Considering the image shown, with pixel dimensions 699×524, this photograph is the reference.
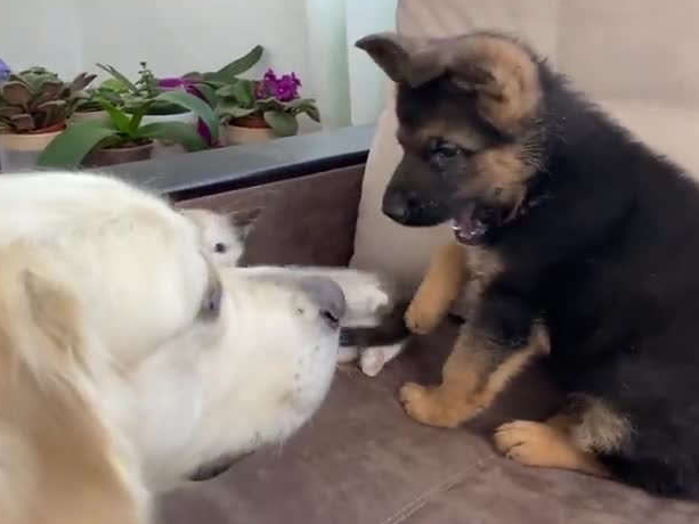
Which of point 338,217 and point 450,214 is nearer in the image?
point 450,214

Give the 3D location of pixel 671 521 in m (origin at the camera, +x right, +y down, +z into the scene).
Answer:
(0.38, 0.31, 1.17)

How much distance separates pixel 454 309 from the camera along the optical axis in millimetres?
1636

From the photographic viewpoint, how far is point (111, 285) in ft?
2.74

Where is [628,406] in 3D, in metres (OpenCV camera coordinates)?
(0.35, 0.18, 1.25)

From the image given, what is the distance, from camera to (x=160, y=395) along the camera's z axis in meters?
0.92

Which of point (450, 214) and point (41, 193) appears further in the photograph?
point (450, 214)

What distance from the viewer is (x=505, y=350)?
4.42 feet

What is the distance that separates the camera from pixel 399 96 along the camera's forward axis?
1413mm

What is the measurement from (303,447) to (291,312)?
265mm

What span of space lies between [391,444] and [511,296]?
10.2 inches

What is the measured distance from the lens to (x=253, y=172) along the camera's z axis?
1.66 m

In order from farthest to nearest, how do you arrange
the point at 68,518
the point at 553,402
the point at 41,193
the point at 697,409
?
the point at 553,402
the point at 697,409
the point at 41,193
the point at 68,518

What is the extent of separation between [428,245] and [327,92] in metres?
0.90

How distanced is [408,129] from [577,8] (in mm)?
380

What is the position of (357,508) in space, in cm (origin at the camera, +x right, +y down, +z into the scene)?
(1, 30, 120)

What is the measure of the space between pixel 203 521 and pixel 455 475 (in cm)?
32

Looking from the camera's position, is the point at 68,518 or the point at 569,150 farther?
the point at 569,150

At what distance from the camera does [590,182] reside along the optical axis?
131cm

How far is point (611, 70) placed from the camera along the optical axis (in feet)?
4.92

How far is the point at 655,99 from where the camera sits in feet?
4.79

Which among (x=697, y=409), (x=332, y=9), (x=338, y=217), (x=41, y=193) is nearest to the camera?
(x=41, y=193)

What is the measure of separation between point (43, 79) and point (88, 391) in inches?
85.6
